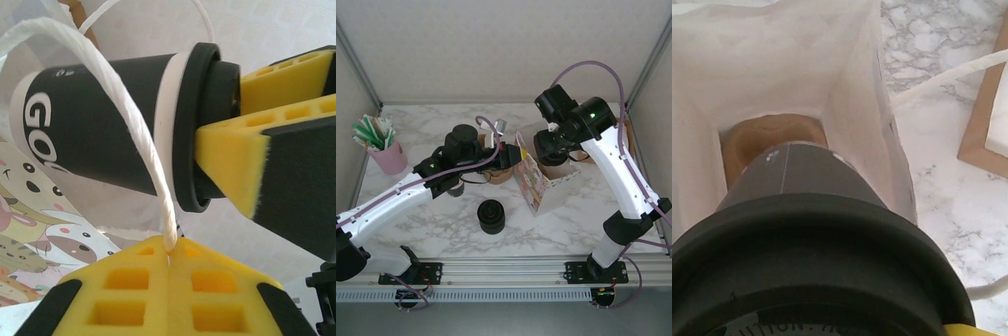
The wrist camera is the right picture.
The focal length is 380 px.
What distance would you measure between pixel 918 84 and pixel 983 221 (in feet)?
0.58

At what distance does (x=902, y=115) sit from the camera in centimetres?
46.1

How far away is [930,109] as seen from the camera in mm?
466

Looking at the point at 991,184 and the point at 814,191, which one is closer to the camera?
the point at 814,191

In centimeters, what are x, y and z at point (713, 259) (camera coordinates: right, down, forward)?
(-2.8, 2.0, 8.1)

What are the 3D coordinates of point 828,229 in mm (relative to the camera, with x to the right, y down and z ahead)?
(-3, 14, 82)

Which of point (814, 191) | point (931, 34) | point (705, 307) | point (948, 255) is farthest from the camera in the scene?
point (931, 34)

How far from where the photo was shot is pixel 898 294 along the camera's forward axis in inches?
2.96

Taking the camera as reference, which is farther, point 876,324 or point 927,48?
point 927,48

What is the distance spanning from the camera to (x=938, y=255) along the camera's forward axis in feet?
0.29

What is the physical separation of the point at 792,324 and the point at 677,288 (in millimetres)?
30

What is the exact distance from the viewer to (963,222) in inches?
17.78

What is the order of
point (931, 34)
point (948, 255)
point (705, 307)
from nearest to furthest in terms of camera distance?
point (705, 307), point (948, 255), point (931, 34)

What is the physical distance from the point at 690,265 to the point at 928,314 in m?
0.05

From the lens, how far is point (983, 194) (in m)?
0.46

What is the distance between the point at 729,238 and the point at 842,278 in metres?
0.03

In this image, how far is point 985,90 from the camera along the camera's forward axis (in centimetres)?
45.5

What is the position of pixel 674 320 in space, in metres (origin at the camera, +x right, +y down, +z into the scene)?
(-0.035, 0.032, 0.075)

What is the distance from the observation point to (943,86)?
0.47 m

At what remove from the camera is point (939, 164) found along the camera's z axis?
45.8 centimetres

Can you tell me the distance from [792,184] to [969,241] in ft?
1.26

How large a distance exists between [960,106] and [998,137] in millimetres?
60

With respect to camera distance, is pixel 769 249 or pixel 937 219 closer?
pixel 769 249
